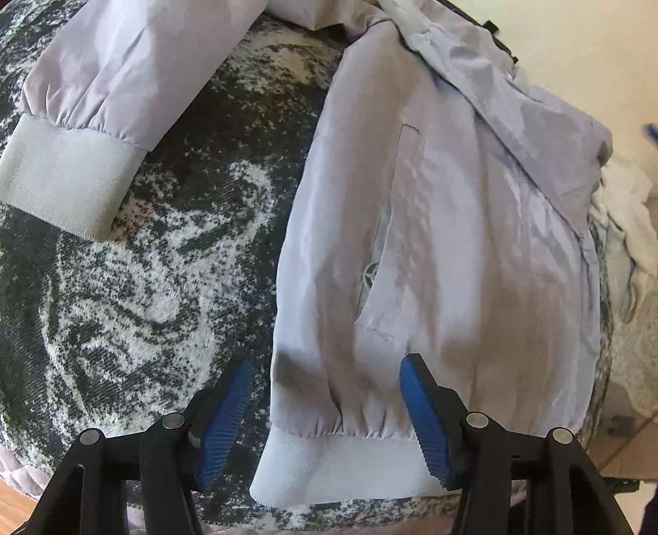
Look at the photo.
Question: The point at [398, 347] is how far from the camera (inches)?
Answer: 5.5 inches

Question: Quick check: how far is the point at [482, 420] from the point at [314, 358] (inches)?
Answer: 3.0 inches

Question: Which is closer to where the photo was taken from, the point at [314, 358] or the point at [430, 398]?
Answer: the point at [430, 398]

Question: Checking: how far is the point at [482, 420] from my camera right now (inches)?
Answer: 2.8 inches

Question: Quick sanity check: the point at [221, 360] more than 3 inches out from the camera?
Answer: yes

Question: What depth does the camera see the point at [439, 354] at (inches)?
Answer: 5.7 inches

